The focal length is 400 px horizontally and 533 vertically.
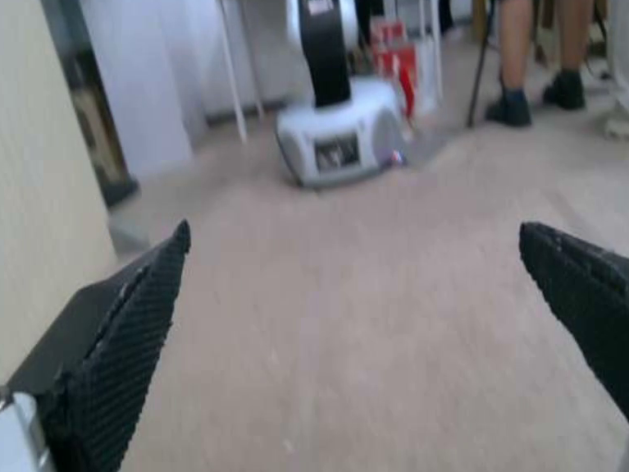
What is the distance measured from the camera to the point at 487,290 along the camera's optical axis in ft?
2.843

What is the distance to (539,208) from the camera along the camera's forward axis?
1.047 meters

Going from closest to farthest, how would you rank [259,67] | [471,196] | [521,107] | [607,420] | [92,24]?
[607,420], [471,196], [521,107], [92,24], [259,67]

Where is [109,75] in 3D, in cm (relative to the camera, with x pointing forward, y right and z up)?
(186.0, -96.6, 56.9)

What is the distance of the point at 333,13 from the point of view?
4.193 ft

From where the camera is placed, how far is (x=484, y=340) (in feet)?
2.532

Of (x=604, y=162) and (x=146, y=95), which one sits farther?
(x=146, y=95)

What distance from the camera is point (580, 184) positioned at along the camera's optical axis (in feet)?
3.625

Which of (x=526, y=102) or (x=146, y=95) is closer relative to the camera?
(x=526, y=102)

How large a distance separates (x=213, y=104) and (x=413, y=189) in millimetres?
1642

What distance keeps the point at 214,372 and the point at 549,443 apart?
1.950 ft

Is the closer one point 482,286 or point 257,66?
point 482,286

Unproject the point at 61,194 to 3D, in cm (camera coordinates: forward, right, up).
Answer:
(95.7, -60.9, 7.6)

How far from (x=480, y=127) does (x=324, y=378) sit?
111.6 cm

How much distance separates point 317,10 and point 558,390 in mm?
1061

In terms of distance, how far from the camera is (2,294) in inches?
29.66

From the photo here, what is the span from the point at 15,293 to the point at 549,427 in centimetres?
98.1

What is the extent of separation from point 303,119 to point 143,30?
96.0cm

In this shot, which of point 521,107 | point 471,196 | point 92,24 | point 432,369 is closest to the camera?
point 432,369

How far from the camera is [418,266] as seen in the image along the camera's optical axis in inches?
38.02

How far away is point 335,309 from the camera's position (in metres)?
0.892

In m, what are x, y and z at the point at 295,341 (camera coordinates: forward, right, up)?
(0.836, -0.039, -0.163)

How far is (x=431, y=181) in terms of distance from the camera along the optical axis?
4.168 ft
